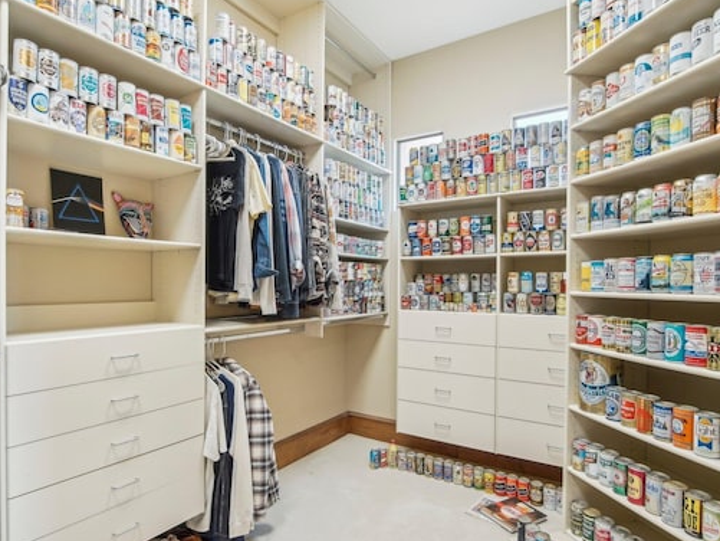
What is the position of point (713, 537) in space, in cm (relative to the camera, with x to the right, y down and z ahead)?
(107, 82, 140)

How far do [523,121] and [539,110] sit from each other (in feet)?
0.46

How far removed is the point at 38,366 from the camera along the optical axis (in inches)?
52.2

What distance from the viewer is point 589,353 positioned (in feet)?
6.44

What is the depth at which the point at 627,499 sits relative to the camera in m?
1.70

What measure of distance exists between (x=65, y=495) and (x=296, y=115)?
2137 millimetres

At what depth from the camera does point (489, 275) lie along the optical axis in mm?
2936

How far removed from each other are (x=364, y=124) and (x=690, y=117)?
214 centimetres

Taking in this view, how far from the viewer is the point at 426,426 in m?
2.98

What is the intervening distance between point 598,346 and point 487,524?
1.11m

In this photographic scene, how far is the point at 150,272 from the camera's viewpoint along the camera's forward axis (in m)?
2.09

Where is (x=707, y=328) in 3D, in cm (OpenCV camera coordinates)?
(111, 19, 148)

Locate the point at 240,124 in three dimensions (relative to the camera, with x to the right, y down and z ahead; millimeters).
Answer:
(-683, -828, 2458)

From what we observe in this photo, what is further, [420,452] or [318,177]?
[420,452]

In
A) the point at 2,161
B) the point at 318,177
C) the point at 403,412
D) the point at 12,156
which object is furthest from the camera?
the point at 403,412

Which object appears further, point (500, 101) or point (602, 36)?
point (500, 101)

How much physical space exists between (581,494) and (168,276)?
2.14m

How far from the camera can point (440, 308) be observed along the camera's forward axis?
303 centimetres

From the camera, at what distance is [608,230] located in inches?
72.3

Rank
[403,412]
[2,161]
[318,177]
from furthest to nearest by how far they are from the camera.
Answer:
[403,412] > [318,177] > [2,161]

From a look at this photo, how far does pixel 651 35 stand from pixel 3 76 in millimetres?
2237

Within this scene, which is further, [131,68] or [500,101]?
[500,101]

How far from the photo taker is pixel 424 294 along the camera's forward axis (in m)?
3.11
